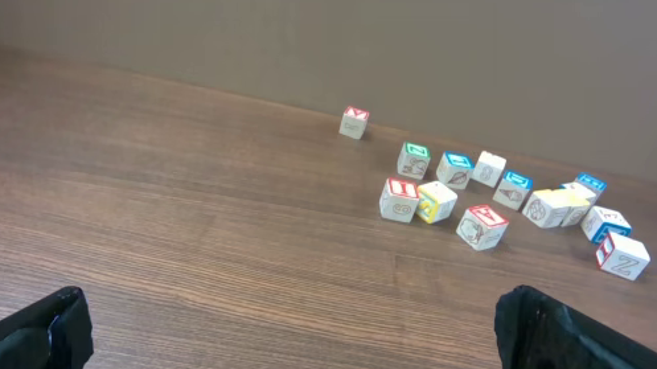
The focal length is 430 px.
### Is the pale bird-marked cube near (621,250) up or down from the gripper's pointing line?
Down

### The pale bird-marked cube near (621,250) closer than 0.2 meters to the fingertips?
No

